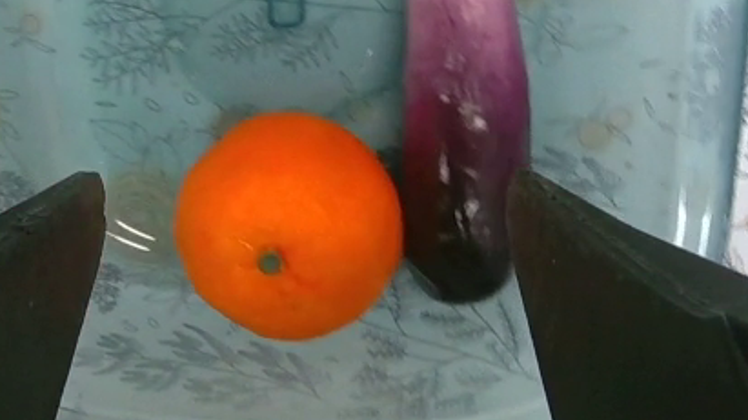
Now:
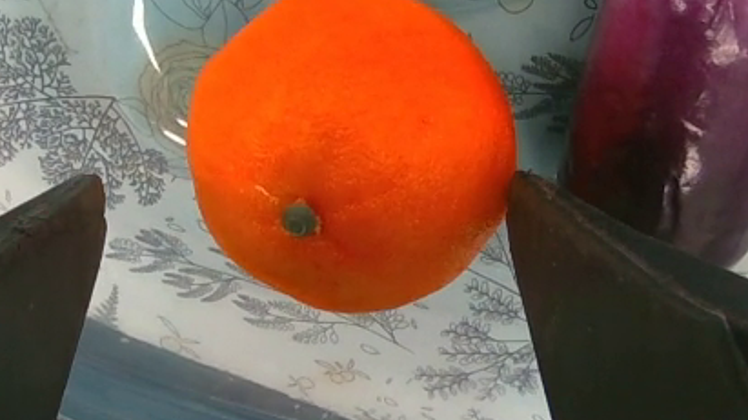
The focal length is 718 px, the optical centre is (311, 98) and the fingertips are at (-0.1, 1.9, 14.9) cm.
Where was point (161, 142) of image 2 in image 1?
[115, 256]
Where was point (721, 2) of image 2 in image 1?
[465, 93]
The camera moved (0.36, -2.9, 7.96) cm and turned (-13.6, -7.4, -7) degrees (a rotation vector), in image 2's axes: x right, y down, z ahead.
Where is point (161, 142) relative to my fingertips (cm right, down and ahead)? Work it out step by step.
Same point in image 1: (115, 256)
Lens distortion: small
Corrected for the turn = (115, 256) rotated by (13.6, 7.4, 7) degrees = (208, 63)
Shift in y = 63 - 142 = -79 px
Pixels from centre = 63 - 98 = -35 px
Depth = (focal length × move down - pixels from centre × move ahead) / shift = (718 × (-2.9) - (-35) × 7.96) / (-79) = (-2082.2 - (-278.6)) / (-79) = -1803.6 / (-79) = 22.8 cm
Right of the camera = (x - centre x) × depth / focal length = (161 - 311) × 22.8 / 718 = -4.8 cm
Down from the camera = (y - centre y) × depth / focal length = (142 - 98) × 22.8 / 718 = 1.4 cm
Offset = (right, down, depth) - fingertips = (-4.8, 1.4, 22.8) - (-0.1, 1.9, 14.9) = (-4.7, -0.5, 7.9) cm
If I closed now, would that point be between the fingertips? no
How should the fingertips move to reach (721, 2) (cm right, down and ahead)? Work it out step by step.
Same point in image 1: (465, 93)
Lens distortion: small
Corrected for the turn = (465, 93) rotated by (13.6, 7.4, 7) degrees = (582, -58)
Shift in x = 582 - 721 = -139 px
Pixels from centre = 582 - 311 = 271 px
Depth = (focal length × move right - pixels from centre × move ahead) / shift = (718 × 0.36 - 271 × 7.96) / (-139) = (258.48 - 2157.16) / (-139) = -1898.68 / (-139) = 13.7 cm
Right of the camera = (x - centre x) × depth / focal length = (721 - 311) × 13.7 / 718 = 7.8 cm
Down from the camera = (y - centre y) × depth / focal length = (2 - 98) × 13.7 / 718 = -1.8 cm
Offset = (right, down, depth) - fingertips = (7.8, -1.8, 13.7) - (-0.1, 1.9, 14.9) = (7.9, -3.7, -1.2) cm
If I closed now, would that point be between the fingertips? no
